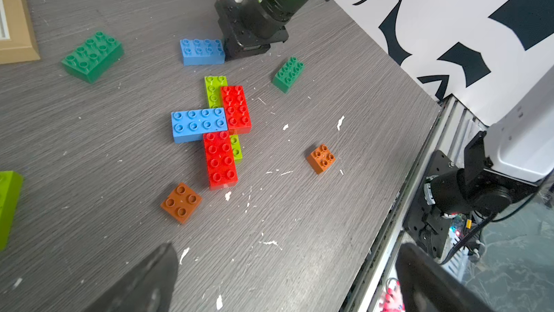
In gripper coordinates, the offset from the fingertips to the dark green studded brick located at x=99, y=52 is 0.240 m left, 0.035 m up and 0.248 m forward.
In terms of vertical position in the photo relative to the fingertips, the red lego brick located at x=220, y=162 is further up.
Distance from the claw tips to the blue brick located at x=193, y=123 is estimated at 0.225 m.
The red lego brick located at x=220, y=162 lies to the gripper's left.
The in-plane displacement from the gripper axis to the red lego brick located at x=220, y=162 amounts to 0.074 m left and 0.071 m down.
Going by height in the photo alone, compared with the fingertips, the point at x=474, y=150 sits higher.
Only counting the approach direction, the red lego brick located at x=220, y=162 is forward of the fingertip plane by 0.166 m.
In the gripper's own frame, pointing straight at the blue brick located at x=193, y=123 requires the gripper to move down.
